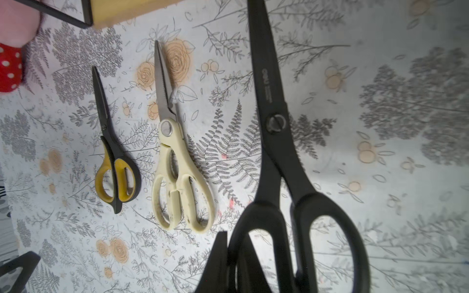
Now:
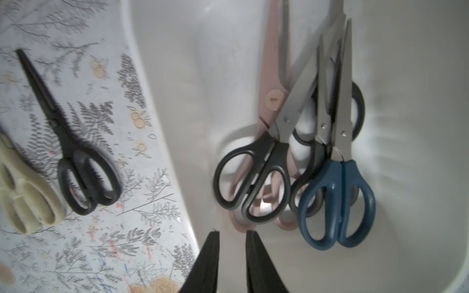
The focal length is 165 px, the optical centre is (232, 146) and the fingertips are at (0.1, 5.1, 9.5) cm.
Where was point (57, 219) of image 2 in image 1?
[206, 228]
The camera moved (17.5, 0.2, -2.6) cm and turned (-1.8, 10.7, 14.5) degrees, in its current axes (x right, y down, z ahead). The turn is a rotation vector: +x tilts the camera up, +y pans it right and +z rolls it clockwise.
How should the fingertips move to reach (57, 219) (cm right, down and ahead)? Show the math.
In image 1: (206, 228)
Lens distortion: small
With the camera's turn undone = (206, 228) rotated by (1.8, -10.7, -14.5) degrees = (196, 232)
Disparity in x = 196 - 57 = 139 px
Pixels from centre = 196 - 232 = -36 px
Depth = (focal length · move right - pixels from centre · move ahead) / disparity = (165 · 17.5 - (-36) · (-2.6)) / 139 = (2887.5 - 93.6) / 139 = 2793.9 / 139 = 20.1 cm
Right of the camera ≈ -21.5 cm
Down from the camera ≈ 8.4 cm
From the fingertips = (right, down, depth) - fingertips = (-21.5, 8.4, 20.1) - (0.1, 5.1, 9.5) = (-21.6, 3.3, 10.6) cm
Between the fingers? no
